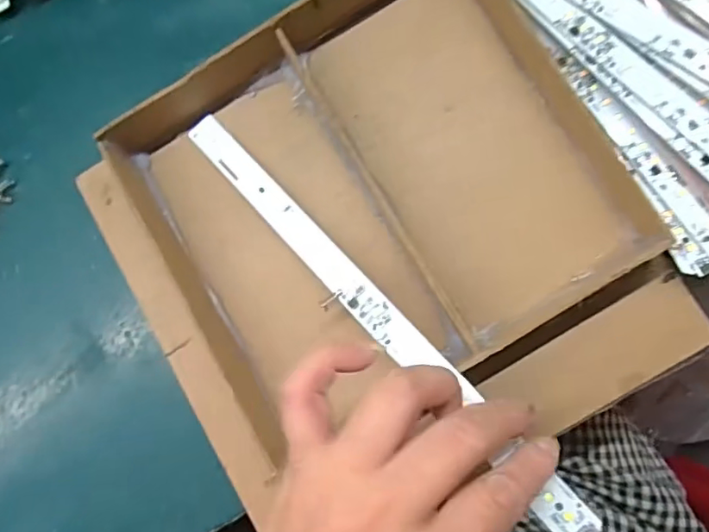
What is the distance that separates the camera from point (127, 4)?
1.108 ft

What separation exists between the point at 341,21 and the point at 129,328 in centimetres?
20.9

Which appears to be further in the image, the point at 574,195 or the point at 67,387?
the point at 67,387

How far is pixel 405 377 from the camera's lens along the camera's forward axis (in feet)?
0.649

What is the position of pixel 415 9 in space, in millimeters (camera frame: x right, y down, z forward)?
(34, -142, 307)

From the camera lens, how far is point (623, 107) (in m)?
0.278

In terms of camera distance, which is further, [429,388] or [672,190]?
[672,190]

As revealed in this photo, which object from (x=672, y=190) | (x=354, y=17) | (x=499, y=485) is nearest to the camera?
(x=499, y=485)

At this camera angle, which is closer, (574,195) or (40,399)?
(574,195)

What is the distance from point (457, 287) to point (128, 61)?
0.236 metres

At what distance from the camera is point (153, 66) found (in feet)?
1.101

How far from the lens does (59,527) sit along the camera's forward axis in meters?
0.317

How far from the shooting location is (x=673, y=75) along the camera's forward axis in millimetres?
272

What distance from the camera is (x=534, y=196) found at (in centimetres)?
29.3

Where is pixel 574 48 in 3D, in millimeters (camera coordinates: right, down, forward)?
(114, -112, 284)

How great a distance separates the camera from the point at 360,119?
0.312 metres

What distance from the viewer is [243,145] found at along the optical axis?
1.026 feet

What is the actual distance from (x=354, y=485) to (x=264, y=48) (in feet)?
0.739

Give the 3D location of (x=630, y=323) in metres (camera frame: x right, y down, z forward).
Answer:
(0.143, 0.030, 0.281)

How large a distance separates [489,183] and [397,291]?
7.7 centimetres

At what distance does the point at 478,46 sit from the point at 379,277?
5.34 inches

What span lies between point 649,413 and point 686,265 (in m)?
0.540

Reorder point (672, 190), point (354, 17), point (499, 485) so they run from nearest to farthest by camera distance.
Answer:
point (499, 485)
point (672, 190)
point (354, 17)
